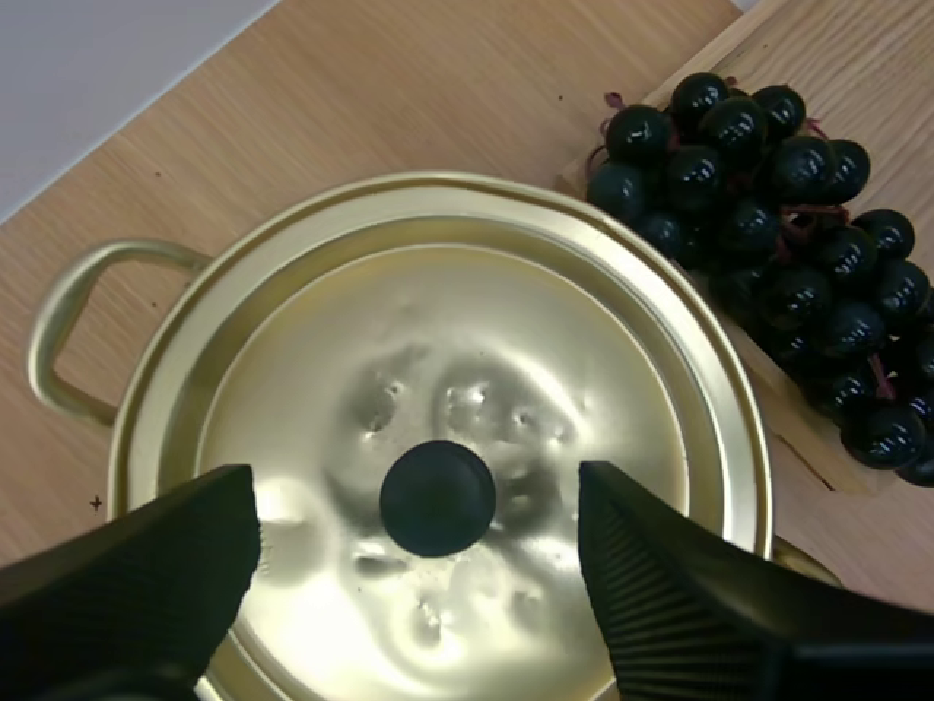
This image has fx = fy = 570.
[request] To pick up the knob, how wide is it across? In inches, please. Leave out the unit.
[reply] 1.1
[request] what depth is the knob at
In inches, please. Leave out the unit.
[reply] 5.4
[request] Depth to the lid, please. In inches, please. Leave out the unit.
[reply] 6.0
